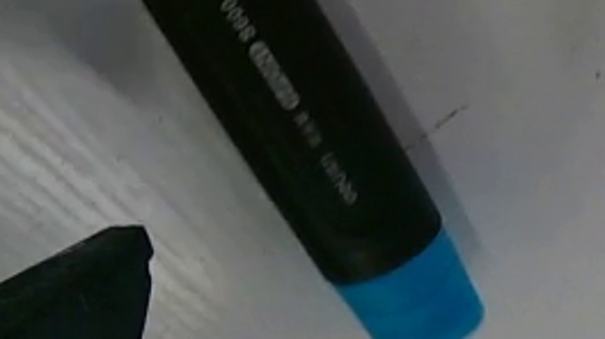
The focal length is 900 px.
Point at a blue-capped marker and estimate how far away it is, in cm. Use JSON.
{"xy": [232, 3], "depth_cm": 14.3}
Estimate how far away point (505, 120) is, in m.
0.188
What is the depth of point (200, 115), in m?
0.167
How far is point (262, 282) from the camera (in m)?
0.196
